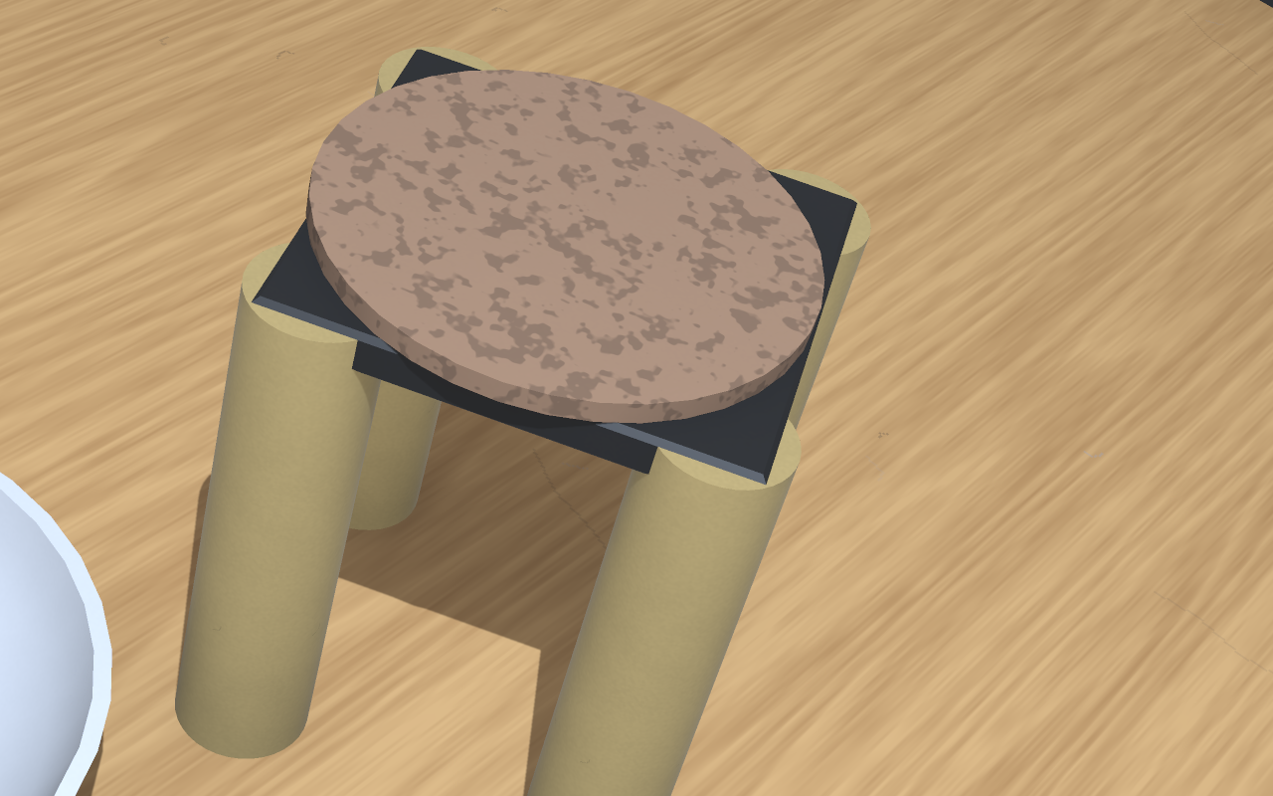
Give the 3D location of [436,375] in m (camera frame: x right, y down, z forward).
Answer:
(-0.031, -0.003, 0.362)

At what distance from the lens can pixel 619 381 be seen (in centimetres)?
36.1

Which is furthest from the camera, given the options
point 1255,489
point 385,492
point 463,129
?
point 1255,489

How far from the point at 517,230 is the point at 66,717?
0.112 metres

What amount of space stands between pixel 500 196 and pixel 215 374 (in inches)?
5.15

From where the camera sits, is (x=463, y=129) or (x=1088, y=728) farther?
(x=1088, y=728)

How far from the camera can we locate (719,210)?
0.401 m

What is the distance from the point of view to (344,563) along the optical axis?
0.466m

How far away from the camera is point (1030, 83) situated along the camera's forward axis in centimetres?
66.5

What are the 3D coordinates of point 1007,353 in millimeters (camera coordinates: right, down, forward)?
(90, -11, 568)

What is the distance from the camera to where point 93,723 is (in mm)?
383

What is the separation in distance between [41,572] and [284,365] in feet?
0.256

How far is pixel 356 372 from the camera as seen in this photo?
36.7cm

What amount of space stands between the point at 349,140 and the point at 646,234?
0.170ft

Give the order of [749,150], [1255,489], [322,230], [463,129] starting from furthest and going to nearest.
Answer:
[749,150], [1255,489], [463,129], [322,230]

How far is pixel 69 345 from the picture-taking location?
19.44 inches

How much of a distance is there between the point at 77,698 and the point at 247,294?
0.262 ft

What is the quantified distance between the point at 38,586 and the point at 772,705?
0.475 ft

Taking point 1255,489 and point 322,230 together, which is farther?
point 1255,489

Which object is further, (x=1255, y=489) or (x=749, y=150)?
(x=749, y=150)

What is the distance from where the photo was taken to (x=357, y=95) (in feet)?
1.918

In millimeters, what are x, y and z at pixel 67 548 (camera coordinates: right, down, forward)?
(-99, 26, 409)

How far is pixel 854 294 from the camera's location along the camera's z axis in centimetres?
57.2
